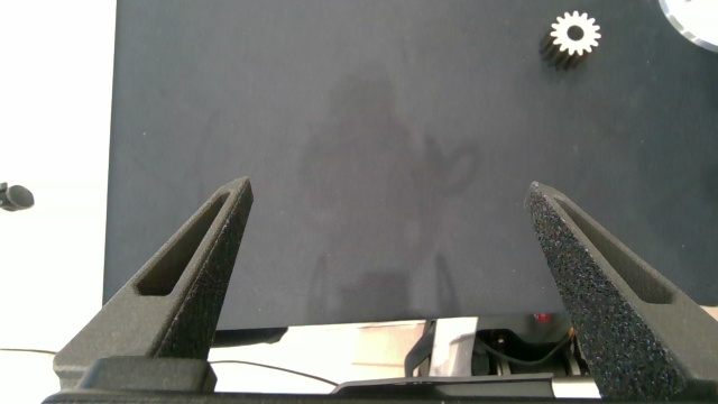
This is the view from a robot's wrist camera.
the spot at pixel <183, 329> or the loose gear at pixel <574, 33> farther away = loose gear at pixel <574, 33>
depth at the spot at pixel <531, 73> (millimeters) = 345
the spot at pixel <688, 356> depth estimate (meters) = 0.065
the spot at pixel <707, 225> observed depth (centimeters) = 31.8
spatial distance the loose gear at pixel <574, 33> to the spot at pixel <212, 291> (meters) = 0.375
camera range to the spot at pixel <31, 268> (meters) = 1.087
